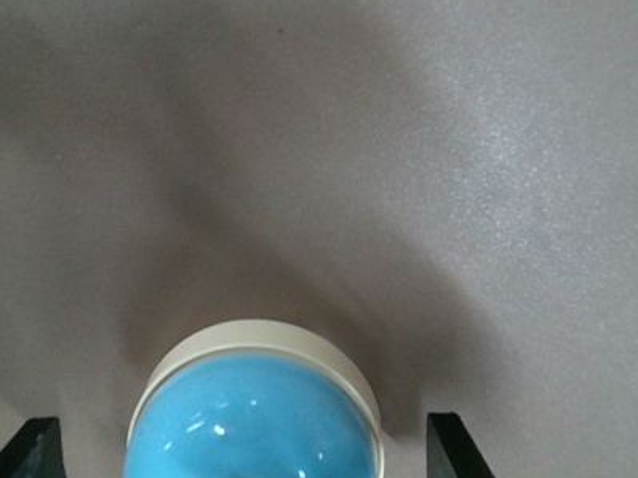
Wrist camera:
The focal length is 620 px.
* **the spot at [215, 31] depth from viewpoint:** 0.13 metres.
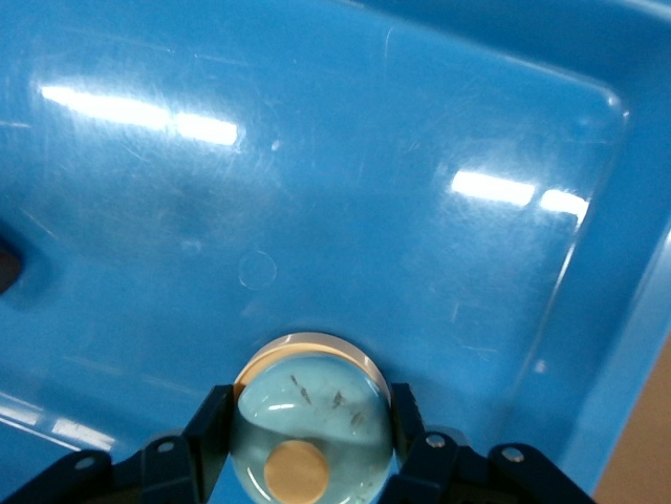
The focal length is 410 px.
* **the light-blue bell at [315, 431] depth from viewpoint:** 0.13 metres.
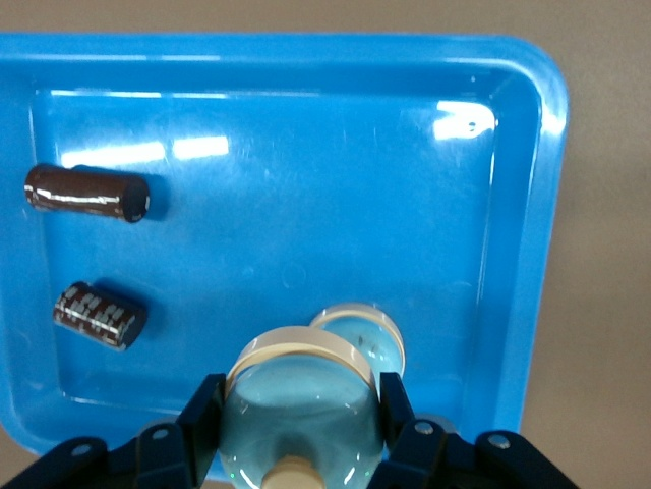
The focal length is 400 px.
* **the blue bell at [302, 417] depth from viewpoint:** 0.12 metres.
